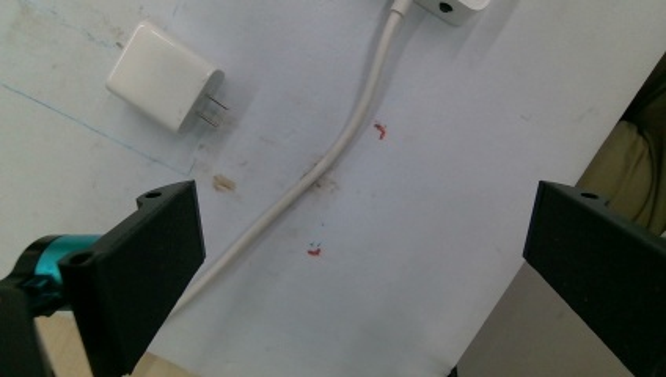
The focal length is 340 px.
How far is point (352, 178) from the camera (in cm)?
23.7
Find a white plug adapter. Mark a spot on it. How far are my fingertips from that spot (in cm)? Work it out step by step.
Where the fingertips would meet: at (362, 211), depth ≈ 11.4 cm
White plug adapter: at (162, 77), depth ≈ 19.3 cm
Ahead = object depth − fingertip depth = 19.3 − 11.4 = 7.9 cm
Right of the fingertips ≈ -10.7 cm
Down from the fingertips ≈ -7.1 cm
Distance = √(ahead² + right² + down²) = √(7.9² + (-10.7)² + (-7.1)²) = 15.1 cm
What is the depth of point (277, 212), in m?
0.236
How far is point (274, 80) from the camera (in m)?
0.223
